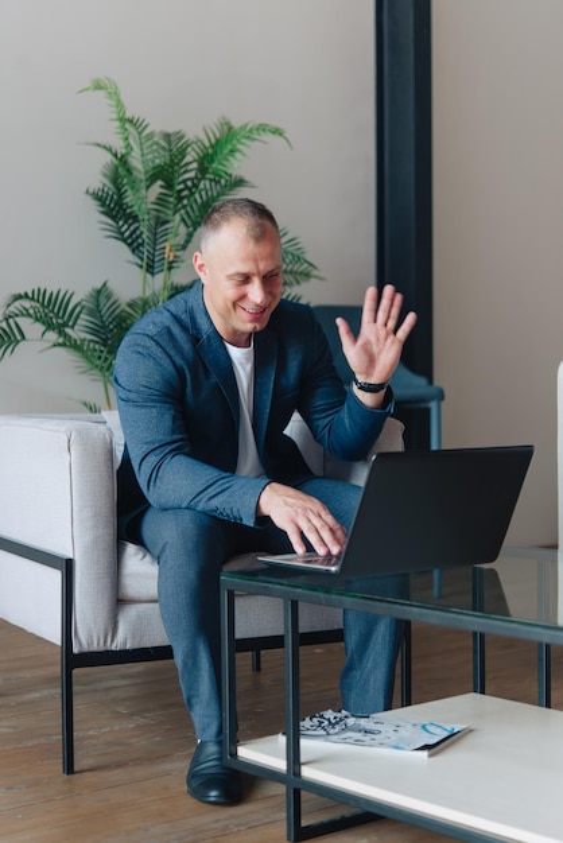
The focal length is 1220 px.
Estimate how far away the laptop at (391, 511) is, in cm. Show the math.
Edges: (263, 558), (503, 544)
Physical size ≈ 34.5 cm
Size in the image = √((503 - 263)² + (558 - 544)²) = 240 px
Depth = focal length × physical size / size in the image = 1220 × 34.5 / 240 = 175.4 cm
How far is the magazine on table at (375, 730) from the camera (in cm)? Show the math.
Edges: (300, 722), (452, 740)
Physical size ≈ 22.7 cm
Size in the image = √((452 - 300)² + (740 - 722)²) = 153 px
Depth = focal length × physical size / size in the image = 1220 × 22.7 / 153 = 181.0 cm
